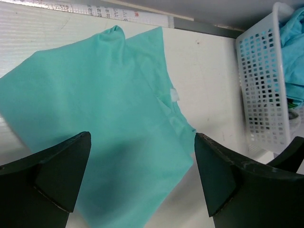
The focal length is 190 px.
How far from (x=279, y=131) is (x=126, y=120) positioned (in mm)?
347

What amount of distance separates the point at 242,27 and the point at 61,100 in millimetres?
492

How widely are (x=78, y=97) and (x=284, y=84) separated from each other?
1.282ft

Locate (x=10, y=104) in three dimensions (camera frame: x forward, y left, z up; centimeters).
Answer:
(17.6, 13.2, 1.1)

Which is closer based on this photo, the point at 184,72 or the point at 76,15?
the point at 76,15

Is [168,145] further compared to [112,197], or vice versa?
[168,145]

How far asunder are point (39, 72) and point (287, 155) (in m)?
0.312

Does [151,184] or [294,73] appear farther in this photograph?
[294,73]

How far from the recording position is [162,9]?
12.96 inches

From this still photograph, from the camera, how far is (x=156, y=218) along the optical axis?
0.949 feet

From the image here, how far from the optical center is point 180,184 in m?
0.325

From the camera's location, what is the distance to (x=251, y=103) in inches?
17.54

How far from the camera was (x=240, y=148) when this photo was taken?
46.3 cm

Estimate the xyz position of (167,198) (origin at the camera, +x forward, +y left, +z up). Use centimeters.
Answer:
(30.5, -3.2, -13.6)

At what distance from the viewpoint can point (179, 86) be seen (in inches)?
13.15

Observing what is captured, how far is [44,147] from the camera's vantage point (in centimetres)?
18.5

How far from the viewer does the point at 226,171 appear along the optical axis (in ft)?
0.285
